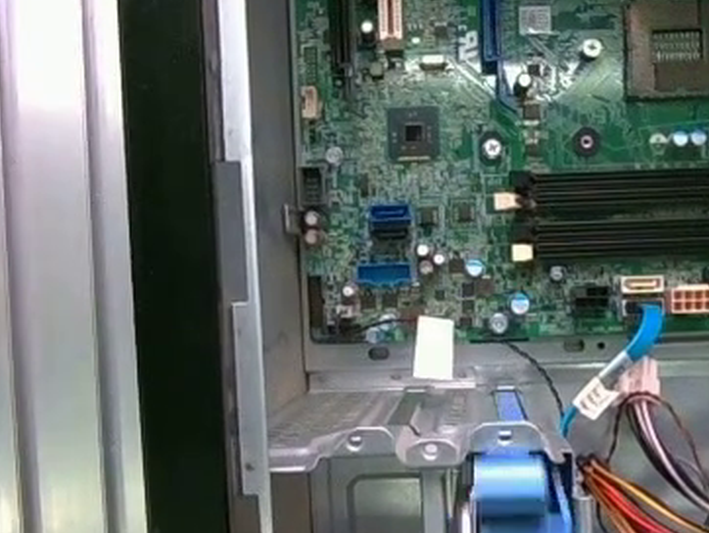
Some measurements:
Q: the depth at the green motherboard at pixel 608,100 in centimetres?
A: 31.4
Q: Guess how far pixel 672,49 is from the lens. [centimetres]
A: 31.0
Q: What is the depth value of pixel 69,518 in centimetres?
A: 36.2
Q: I'm trying to tell which is farther from the camera, pixel 55,479 or pixel 674,128.
A: pixel 55,479
Q: Please identify which of pixel 543,157 and pixel 87,69 is nearest the camera.
A: pixel 543,157
Q: Measure the straight-line distance from pixel 55,479 to pixel 543,157. [centimetres]
A: 26.1
Q: depth of pixel 465,126
[centimetres]
A: 32.2
